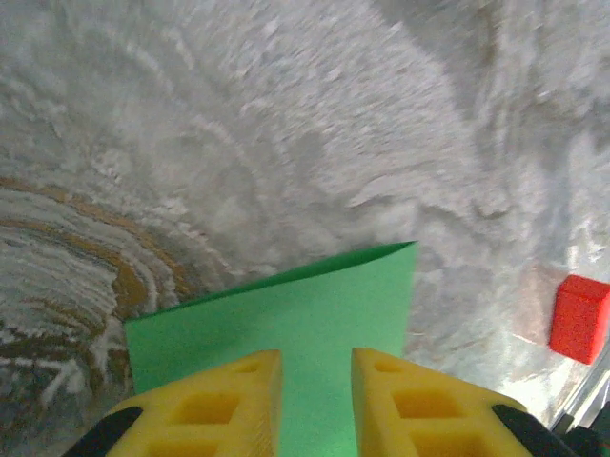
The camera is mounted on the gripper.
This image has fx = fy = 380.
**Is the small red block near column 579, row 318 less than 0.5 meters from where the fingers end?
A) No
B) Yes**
B

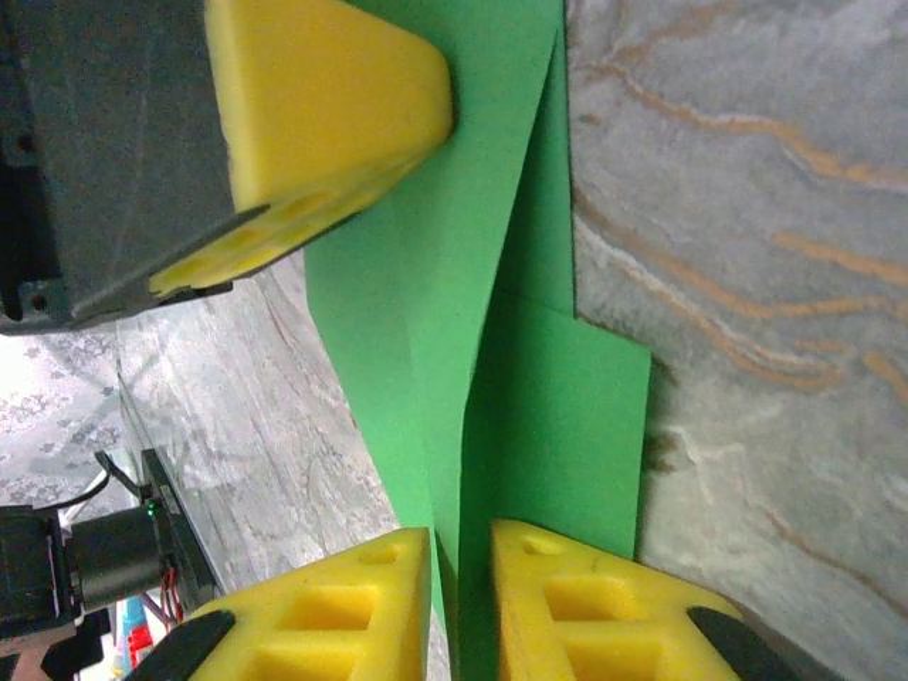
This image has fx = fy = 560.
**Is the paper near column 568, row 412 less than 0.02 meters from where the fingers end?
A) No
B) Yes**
A

